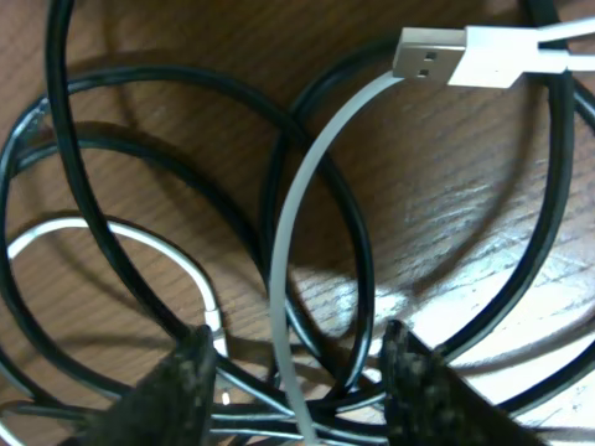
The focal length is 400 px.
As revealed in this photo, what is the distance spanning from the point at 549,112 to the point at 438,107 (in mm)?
25

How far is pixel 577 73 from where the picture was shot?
3.74 inches

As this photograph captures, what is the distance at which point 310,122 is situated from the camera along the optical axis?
0.109 m

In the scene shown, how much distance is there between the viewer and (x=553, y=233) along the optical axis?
0.304ft

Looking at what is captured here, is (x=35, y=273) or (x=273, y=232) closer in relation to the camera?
(x=273, y=232)

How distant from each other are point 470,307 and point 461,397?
56mm

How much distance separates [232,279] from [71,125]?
63 millimetres

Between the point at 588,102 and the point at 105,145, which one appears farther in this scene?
the point at 105,145

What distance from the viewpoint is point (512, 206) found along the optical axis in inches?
4.18

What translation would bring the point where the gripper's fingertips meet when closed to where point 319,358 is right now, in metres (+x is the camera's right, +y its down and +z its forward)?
(0.008, 0.008, 0.030)

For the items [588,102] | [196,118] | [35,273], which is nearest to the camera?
[588,102]

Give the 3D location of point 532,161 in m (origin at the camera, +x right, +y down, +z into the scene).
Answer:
(0.060, -0.016, 0.102)

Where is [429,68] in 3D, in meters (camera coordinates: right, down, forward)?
(0.029, -0.034, 0.090)

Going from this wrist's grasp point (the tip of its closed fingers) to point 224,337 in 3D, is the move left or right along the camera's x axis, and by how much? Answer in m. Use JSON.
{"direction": "left", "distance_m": 0.023}

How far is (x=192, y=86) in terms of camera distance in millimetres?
113

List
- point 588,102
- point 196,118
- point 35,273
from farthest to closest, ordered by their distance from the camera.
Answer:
point 35,273 > point 196,118 > point 588,102

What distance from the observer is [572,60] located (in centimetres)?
8.4

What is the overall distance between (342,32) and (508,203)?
0.062 m

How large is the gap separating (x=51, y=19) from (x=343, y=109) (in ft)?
0.232

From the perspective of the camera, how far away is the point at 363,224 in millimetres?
111

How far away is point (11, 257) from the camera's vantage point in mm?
142

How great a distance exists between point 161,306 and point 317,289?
4.6 centimetres

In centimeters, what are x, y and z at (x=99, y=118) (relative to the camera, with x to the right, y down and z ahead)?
(-6.1, -3.2, 12.1)

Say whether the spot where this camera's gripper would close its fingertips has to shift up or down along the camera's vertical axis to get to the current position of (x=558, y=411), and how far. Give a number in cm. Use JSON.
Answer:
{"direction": "down", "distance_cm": 2.2}

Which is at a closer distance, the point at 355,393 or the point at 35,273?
the point at 355,393

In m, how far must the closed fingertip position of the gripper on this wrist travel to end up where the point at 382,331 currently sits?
0.040

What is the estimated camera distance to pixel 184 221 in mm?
126
